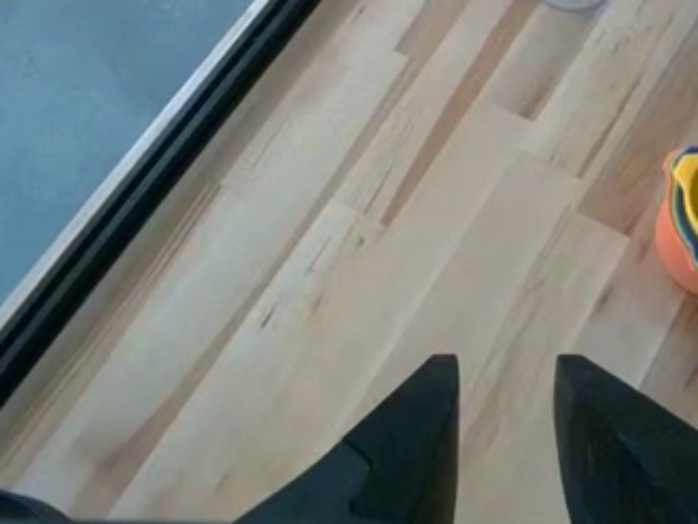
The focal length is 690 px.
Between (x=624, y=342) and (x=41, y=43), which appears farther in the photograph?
(x=41, y=43)

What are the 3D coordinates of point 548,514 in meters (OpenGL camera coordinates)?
(0.108, -0.137, -0.359)

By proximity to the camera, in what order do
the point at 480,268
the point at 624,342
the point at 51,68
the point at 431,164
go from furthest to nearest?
1. the point at 51,68
2. the point at 431,164
3. the point at 480,268
4. the point at 624,342

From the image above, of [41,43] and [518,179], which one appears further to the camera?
[41,43]

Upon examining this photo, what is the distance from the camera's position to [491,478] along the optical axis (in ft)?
1.220

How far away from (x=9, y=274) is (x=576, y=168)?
4.364 ft

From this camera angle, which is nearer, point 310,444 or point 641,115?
point 310,444

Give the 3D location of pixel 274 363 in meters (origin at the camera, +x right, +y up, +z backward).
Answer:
(-0.042, -0.061, -0.420)

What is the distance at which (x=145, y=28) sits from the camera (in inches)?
65.10

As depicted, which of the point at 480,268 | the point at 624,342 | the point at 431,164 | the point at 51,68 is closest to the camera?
the point at 624,342

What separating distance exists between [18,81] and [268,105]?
4.562 ft

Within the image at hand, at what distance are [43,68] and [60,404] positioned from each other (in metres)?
1.432

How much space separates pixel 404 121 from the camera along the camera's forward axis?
46.6 cm

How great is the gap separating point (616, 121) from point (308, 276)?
0.740ft

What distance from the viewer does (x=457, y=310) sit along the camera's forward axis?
0.411 m

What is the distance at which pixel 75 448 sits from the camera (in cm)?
42.3

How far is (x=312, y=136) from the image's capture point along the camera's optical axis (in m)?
0.474

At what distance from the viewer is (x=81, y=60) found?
165.4 centimetres

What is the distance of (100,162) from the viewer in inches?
60.43

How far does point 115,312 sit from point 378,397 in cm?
17.5

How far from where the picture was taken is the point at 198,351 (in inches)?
16.99

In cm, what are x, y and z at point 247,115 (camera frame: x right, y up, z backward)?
(-6.8, 10.1, -49.0)

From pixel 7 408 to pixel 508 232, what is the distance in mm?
320
